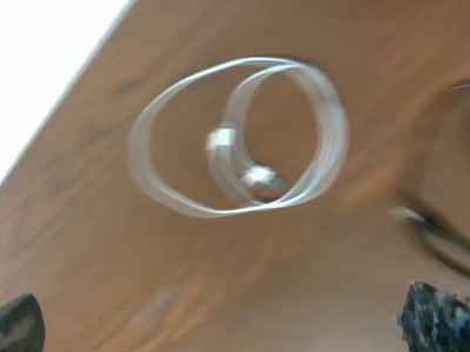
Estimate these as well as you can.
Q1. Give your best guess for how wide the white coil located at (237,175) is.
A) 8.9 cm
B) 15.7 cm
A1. B

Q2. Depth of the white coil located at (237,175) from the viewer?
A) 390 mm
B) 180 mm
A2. A

